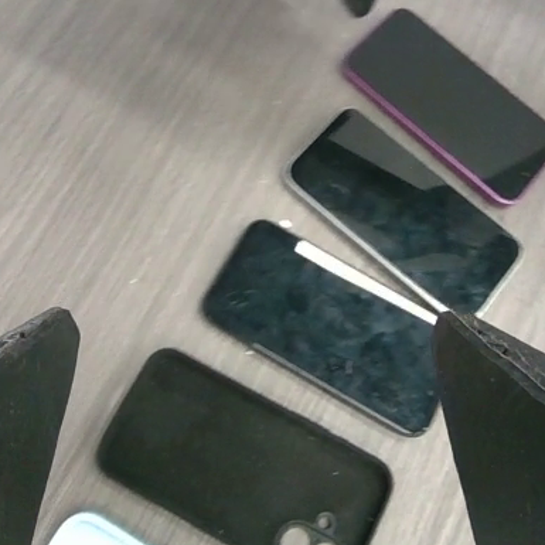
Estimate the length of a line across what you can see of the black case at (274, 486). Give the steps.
Real size ≈ 15.3 cm
Edges: (120, 406), (370, 537)
Size in pixels = √((370 − 120)² + (537 − 406)²) = 282 px
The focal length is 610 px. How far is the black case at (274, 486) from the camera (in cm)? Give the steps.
Distance = focal length × real size ÷ size in pixels = 610 × 15.3 ÷ 282 = 33.1 cm
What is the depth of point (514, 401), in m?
0.10
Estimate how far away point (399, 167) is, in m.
0.39
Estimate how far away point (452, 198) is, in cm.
38.3
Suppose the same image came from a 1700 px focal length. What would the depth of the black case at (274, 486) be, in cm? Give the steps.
Distance = focal length × real size ÷ size in pixels = 1700 × 15.3 ÷ 282 = 92.2 cm
